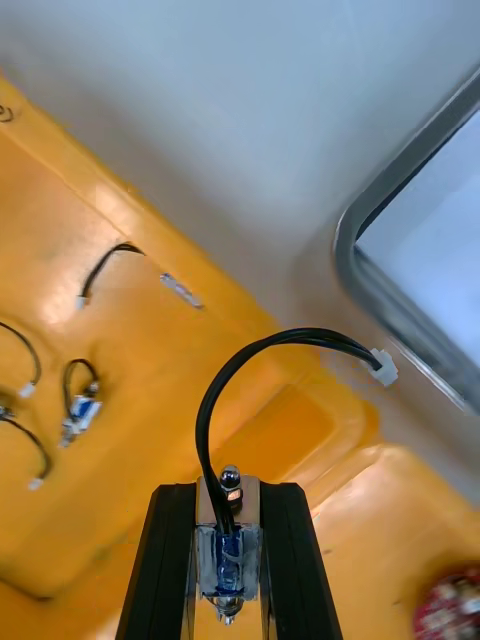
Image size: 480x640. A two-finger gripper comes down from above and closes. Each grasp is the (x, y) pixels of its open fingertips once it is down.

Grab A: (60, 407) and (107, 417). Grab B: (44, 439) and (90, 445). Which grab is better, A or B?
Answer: A

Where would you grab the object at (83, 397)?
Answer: [[58, 402], [106, 425]]

